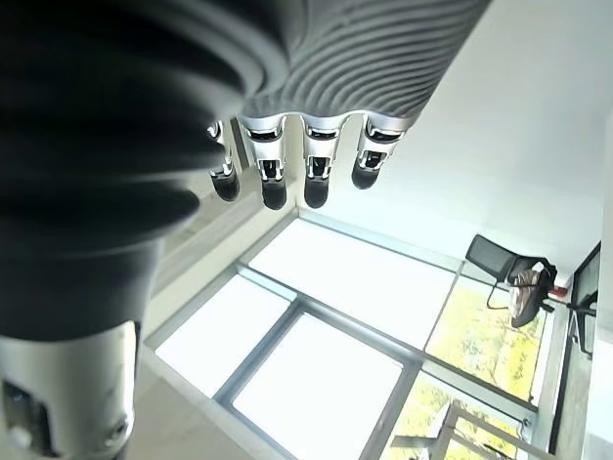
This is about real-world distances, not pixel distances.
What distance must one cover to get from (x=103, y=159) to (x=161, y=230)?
0.017 m

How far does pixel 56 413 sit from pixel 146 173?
0.047m

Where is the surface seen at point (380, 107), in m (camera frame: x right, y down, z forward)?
(0.022, -0.037, 0.096)

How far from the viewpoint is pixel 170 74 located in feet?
0.170

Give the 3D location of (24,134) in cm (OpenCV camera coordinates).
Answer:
(-4.1, -1.4, 4.3)

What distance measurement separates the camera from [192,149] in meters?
0.062

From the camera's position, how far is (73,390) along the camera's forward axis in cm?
5.2

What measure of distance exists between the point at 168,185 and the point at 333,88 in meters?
0.051

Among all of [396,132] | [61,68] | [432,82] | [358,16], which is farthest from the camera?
[396,132]

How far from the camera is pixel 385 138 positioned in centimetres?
13.3

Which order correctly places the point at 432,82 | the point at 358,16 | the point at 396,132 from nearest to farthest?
the point at 358,16
the point at 432,82
the point at 396,132

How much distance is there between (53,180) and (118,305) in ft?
0.085

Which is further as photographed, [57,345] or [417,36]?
[417,36]

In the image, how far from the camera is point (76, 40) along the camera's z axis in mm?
43

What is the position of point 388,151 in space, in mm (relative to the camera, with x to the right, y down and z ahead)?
(39, -37, 150)

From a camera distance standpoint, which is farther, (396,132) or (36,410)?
(396,132)

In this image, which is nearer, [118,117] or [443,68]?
[118,117]

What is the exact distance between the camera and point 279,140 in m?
0.143

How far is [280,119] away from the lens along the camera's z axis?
0.122 metres

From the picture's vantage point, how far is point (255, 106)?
0.322 ft

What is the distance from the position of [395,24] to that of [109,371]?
0.093m

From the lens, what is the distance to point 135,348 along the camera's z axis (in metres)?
0.067

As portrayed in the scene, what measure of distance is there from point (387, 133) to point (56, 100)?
0.107 metres
